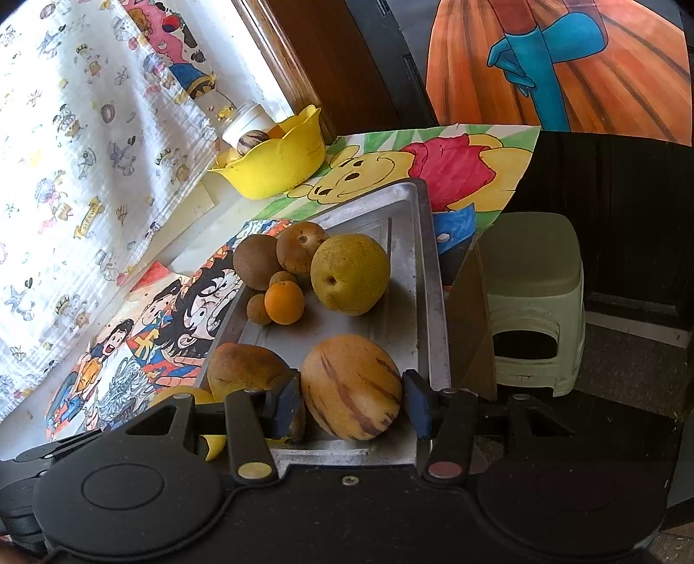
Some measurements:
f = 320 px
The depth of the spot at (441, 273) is 0.214 m.
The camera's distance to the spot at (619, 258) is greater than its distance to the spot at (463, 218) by 0.367 m.
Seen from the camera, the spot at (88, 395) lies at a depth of 0.340 m.
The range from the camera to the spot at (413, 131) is 0.460 m.
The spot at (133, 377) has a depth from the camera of 0.310 m.
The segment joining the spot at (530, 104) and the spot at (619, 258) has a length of 0.442 m.
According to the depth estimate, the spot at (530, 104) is 0.485 m from the camera.
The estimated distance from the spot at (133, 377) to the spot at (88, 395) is 0.138 m.
